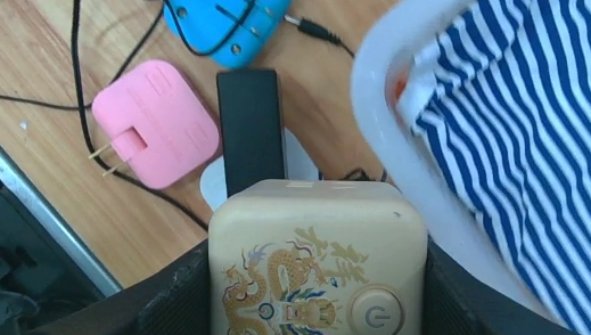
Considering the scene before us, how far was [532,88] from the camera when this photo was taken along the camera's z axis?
10.30 inches

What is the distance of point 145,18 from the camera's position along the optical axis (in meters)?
0.300

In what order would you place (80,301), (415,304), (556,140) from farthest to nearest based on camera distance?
1. (80,301)
2. (556,140)
3. (415,304)

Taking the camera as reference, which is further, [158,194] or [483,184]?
[158,194]

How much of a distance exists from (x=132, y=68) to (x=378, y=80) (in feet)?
0.551

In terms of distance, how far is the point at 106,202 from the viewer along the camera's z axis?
31.2 centimetres

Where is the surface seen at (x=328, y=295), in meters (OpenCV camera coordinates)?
(0.008, 0.032, 0.121)

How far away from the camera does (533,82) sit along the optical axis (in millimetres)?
260

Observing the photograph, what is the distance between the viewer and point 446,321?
10.3 centimetres

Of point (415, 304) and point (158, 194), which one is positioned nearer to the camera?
point (415, 304)

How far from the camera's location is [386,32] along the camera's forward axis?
0.200 m

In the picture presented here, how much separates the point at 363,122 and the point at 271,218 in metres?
0.095

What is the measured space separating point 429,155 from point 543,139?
0.076 meters

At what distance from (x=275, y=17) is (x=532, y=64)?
0.146 m

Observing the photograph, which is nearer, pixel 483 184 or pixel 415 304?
pixel 415 304

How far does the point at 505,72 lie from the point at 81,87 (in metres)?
0.237

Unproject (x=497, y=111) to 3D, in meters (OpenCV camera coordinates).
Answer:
(0.109, -0.030, 0.256)

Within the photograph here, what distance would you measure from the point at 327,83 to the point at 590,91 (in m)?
0.152

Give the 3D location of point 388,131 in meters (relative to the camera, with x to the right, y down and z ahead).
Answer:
(0.040, -0.015, 0.205)

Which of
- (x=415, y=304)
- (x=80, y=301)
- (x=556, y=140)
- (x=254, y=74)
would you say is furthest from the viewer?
(x=80, y=301)

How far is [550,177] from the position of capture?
10.52 inches

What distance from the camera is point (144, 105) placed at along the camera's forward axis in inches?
11.39

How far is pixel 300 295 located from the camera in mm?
122
